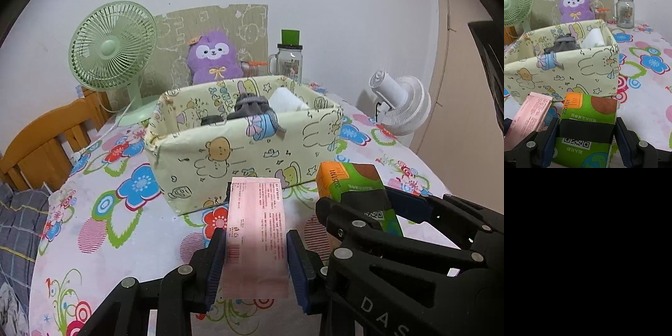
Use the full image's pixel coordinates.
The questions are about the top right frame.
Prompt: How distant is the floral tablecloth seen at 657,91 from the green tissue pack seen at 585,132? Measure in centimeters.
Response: I get 18.2 cm.

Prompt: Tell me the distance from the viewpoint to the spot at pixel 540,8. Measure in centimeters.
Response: Its depth is about 52.4 cm.

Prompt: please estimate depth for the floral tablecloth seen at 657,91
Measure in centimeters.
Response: Its depth is about 21.3 cm.

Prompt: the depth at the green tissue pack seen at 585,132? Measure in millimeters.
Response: Maybe 97 mm.

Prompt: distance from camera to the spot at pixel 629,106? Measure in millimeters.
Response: The camera is 200 mm from the spot at pixel 629,106.

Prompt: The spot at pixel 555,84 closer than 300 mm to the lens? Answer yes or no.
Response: yes

